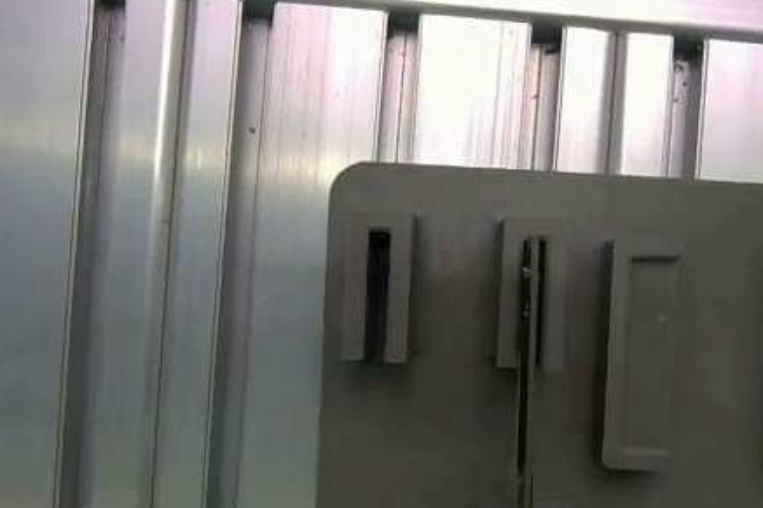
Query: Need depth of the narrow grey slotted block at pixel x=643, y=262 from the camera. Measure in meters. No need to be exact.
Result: 0.17 meters.
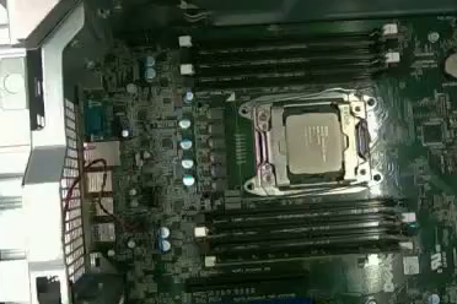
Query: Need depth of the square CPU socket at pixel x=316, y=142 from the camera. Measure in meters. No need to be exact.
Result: 0.35 meters.
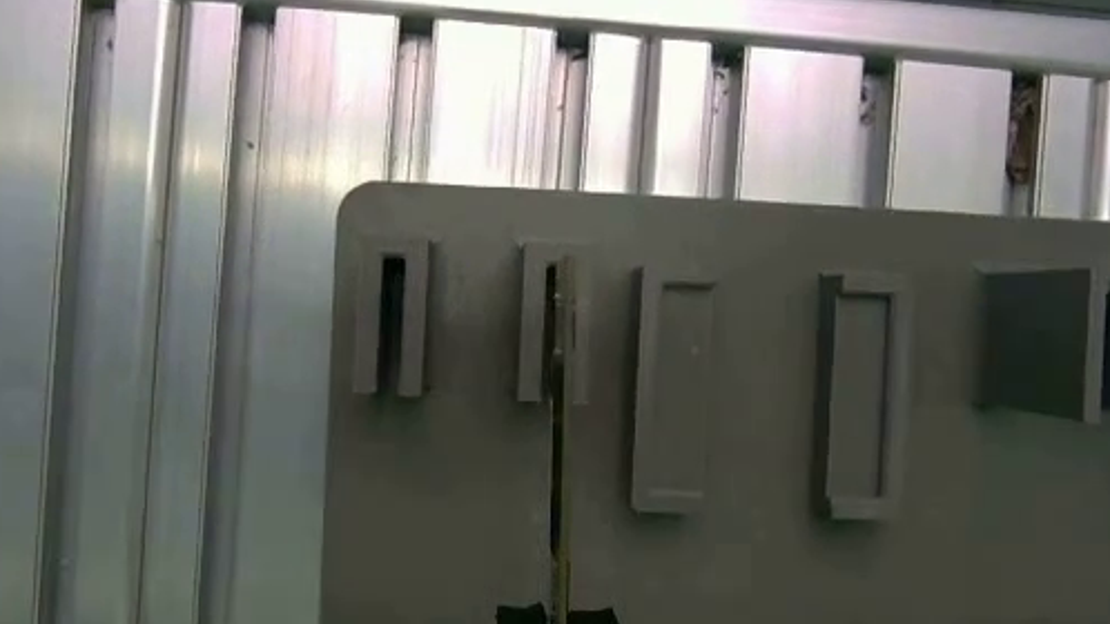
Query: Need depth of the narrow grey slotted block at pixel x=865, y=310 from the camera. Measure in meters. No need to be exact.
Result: 0.21 meters.
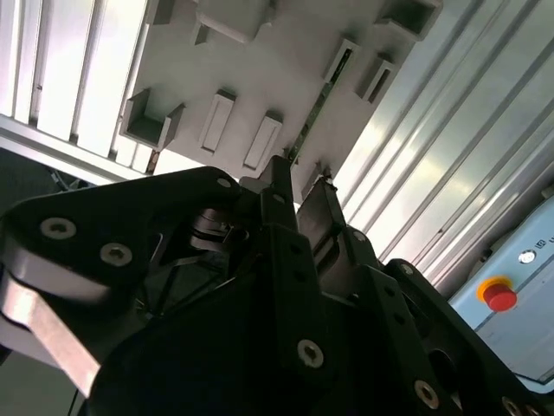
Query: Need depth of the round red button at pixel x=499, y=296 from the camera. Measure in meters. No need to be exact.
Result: 0.35 meters.
